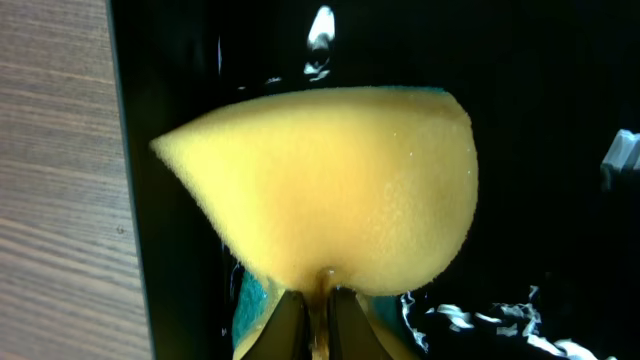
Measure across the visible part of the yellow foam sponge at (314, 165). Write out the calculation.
Actual size ~ 5.3 cm
Opposite edges: (308, 90), (326, 295)
Size in pixels = sqrt((326 - 308)**2 + (295 - 90)**2) = 206 px
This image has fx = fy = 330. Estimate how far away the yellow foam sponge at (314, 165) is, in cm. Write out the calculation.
Depth = focal length * actual size / size in pixels = 330 * 5.3 / 206 = 8.5 cm
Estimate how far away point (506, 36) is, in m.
0.09
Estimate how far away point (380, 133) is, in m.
0.08
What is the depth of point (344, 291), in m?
0.08
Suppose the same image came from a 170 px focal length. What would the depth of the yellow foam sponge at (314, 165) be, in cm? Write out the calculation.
Depth = focal length * actual size / size in pixels = 170 * 5.3 / 206 = 4.4 cm
